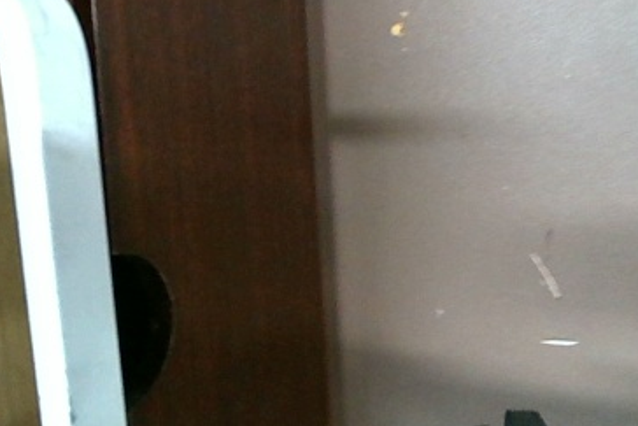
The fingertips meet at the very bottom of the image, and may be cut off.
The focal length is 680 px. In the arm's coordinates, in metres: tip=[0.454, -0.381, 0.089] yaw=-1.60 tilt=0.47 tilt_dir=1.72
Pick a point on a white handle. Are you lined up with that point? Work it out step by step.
White handle: pixel (30, 20)
Where the gripper would land: (441, 294)
Error right in the picture: about -0.019 m
Error up in the picture: about 0.094 m
Picture right, in the arm's axes = (cos(yaw), sin(yaw)) = (cos(-1.60), sin(-1.60)) = (-0.029, -1.000)
Picture up, in the arm's axes = (-sin(yaw), cos(yaw)) = (1.000, -0.029)
Move = error right * picture right + error up * picture up = -0.019 * (-0.029, -1.000) + 0.094 * (1.000, -0.029) = (0.095, 0.016) m
New position = tip + move = (0.454, -0.381) + (0.095, 0.016) = (0.549, -0.365) m
Distance to move = sqrt(0.095^2 + 0.016^2) = 0.096 m
Lined up (within 0.02 m)? 0.096 >= 0.02, so no
